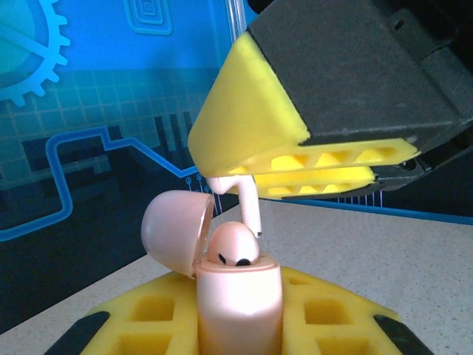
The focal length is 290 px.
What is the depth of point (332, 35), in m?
0.070
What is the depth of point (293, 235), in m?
0.630
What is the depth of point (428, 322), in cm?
35.3
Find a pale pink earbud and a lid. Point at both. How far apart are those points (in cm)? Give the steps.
Pale pink earbud: pixel (233, 247), depth ≈ 6.4 cm
Lid: pixel (178, 216), depth ≈ 6.8 cm
Difference in the image plane ≈ 1.5 cm
Depth difference = 6.8 - 6.4 = 0.4 cm
Distance = √(difference in the image plane² + depth difference²) = √(1.5² + 0.4²) = 1.6 cm
